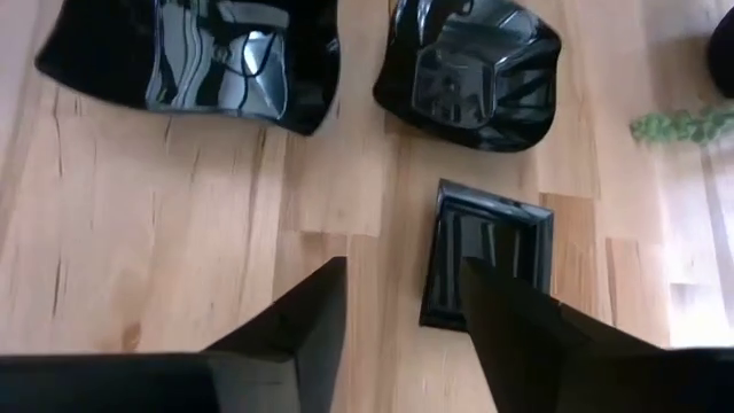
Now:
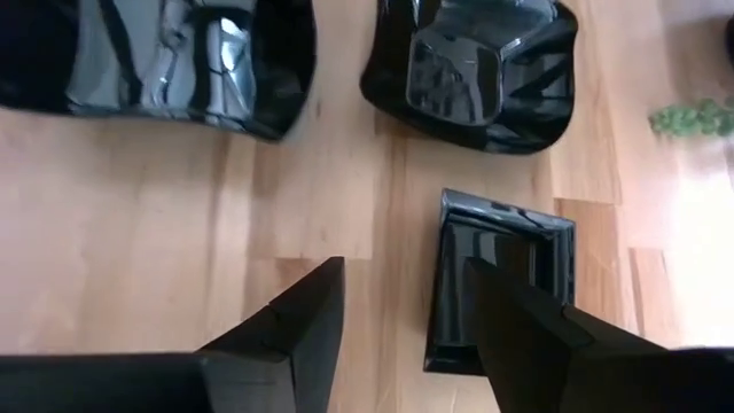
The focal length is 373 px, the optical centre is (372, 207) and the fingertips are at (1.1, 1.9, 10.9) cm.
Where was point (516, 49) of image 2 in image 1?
[505, 65]
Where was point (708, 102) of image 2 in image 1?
[682, 113]
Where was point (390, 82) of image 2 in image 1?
[398, 90]
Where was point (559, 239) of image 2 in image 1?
[540, 226]
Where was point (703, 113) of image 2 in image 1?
[678, 122]
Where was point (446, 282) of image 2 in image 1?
[439, 259]
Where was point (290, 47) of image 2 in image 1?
[317, 62]
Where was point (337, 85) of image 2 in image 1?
[354, 91]
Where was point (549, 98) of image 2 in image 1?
[526, 107]
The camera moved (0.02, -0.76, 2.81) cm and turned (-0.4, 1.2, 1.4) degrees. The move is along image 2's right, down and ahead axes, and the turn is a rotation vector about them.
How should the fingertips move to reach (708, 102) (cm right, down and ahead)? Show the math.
Same point in image 1: (682, 113)
Lens distortion: small
Without the rotation = (682, 113) rotated by (0.4, -1.2, -1.4) degrees = (667, 104)
Shift in x = 667 − 708 = -41 px
Pixels from centre = 667 − 372 = 295 px
Depth = (focal length × move right − pixels from centre × move ahead) ÷ shift = (373 × 0.02 − 295 × 2.81) ÷ (-41) = (7.46 − 828.95) ÷ (-41) = -821.49 ÷ (-41) = 20.0 cm
Right of the camera ≈ 18.2 cm
Down from the camera ≈ -5.7 cm
From the fingertips = (right, down, depth) − fingertips = (18.2, -5.7, 20.0) − (1.1, 1.9, 10.9) = (17.1, -7.6, 9.1) cm
Would the fingertips close on that exact spot? no
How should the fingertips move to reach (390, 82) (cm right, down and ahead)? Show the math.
Same point in image 1: (398, 90)
Lens distortion: small
Without the rotation = (398, 90) rotated by (0.4, -1.2, -1.4) degrees = (387, 87)
Shift in y = 87 − 82 = 5 px, too small to triangulate
Depth ≈ 13.2 cm
Right of the camera = (x − centre x) × depth ÷ focal length = (390 − 372) × 13.2 ÷ 373 = 0.6 cm
Down from the camera = (y − centre y) × depth ÷ focal length = (82 − 207) × 13.2 ÷ 373 = -4.4 cm
From the fingertips = (right, down, depth) − fingertips = (0.6, -4.4, 13.2) − (1.1, 1.9, 10.9) = (-0.5, -6.3, 2.3) cm
Would the fingertips close on that exact spot? no
